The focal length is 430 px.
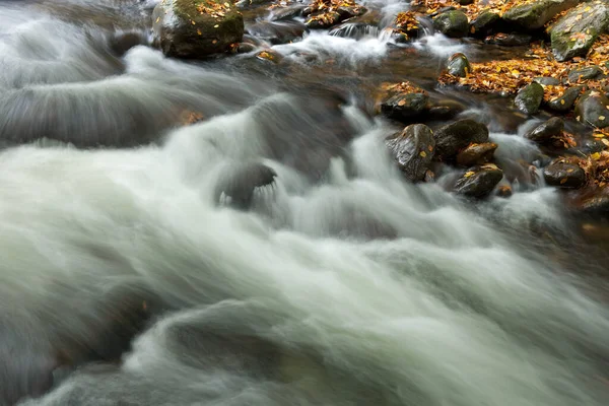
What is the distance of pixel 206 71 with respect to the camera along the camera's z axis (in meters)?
7.86

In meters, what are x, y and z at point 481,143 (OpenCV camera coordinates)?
(2.48, -0.83, 5.97)

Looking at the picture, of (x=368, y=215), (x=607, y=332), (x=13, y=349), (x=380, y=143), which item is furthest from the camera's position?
(x=380, y=143)

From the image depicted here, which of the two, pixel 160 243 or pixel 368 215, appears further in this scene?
pixel 368 215

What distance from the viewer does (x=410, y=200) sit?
562 cm

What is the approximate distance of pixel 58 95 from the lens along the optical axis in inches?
231

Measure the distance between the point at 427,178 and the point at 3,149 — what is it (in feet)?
17.4

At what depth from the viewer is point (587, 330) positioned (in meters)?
3.98

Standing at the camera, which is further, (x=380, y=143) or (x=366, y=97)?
(x=366, y=97)

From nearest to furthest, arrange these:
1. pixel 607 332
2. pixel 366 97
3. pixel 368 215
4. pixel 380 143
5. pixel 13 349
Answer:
pixel 13 349 → pixel 607 332 → pixel 368 215 → pixel 380 143 → pixel 366 97

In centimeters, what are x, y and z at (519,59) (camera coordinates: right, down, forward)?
(454, -304, 902)

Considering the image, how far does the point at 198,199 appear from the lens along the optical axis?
508 centimetres

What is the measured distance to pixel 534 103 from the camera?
23.5 feet

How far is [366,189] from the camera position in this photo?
5.72m

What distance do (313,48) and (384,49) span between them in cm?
165

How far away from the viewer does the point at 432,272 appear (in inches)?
175

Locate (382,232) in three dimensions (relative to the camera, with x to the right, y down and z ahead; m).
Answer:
(0.91, 0.35, 5.02)

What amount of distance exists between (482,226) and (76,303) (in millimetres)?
4420

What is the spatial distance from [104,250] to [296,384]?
2213 millimetres

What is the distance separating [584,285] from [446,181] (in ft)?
6.58

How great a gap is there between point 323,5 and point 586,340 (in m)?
10.1

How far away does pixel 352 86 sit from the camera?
7.90m

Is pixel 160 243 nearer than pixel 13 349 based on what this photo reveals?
No
